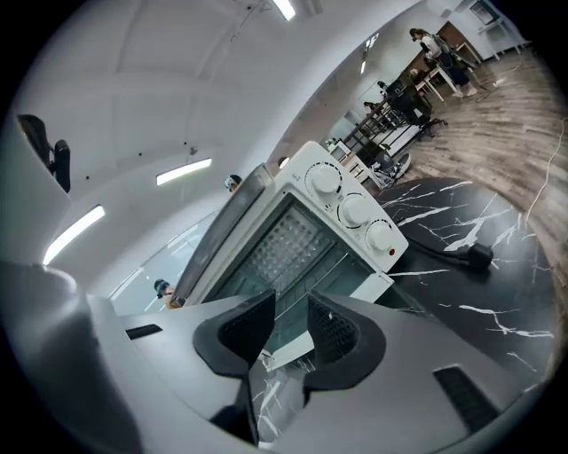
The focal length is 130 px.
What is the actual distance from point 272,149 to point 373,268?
3.433 m

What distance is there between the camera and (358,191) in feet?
0.581

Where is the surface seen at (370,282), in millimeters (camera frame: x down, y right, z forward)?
(100, 144, 208)

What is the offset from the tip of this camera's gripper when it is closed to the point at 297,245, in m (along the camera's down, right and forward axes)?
(0.010, 0.035, 0.340)

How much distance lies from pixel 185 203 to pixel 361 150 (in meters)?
4.422

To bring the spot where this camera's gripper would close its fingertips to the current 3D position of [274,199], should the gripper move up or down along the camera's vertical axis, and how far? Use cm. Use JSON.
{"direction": "up", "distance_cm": 9.1}

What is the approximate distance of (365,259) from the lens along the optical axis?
20.1 centimetres

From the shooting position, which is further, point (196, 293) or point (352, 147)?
point (352, 147)

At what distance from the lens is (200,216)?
295.7 cm

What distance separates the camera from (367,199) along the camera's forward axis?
0.179 m

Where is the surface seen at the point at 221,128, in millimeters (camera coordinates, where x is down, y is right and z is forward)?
(-2409, -1665, 2643)

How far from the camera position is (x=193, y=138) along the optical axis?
2.321 metres

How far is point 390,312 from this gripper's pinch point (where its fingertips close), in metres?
0.082

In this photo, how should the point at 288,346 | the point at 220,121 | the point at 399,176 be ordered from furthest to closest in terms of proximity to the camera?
the point at 220,121 > the point at 399,176 > the point at 288,346

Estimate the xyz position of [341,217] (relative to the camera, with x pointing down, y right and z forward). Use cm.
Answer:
(-1.2, 7.3, 18.3)

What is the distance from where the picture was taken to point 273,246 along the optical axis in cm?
44.6

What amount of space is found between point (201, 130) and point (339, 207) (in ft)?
11.931

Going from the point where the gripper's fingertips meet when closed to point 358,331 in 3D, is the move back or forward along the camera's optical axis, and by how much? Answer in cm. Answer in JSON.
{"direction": "back", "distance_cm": 5.4}

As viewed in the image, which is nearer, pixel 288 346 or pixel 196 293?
pixel 196 293

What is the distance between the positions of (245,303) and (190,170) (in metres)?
2.967

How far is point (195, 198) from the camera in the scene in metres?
3.191

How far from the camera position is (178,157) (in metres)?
2.301

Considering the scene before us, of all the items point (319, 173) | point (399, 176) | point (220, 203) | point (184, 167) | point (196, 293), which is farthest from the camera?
point (220, 203)

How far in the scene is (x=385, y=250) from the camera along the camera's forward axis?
192 mm

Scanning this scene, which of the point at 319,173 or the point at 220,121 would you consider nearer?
the point at 319,173

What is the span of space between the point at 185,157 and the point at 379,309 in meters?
3.817

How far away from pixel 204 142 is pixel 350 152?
3.217 m
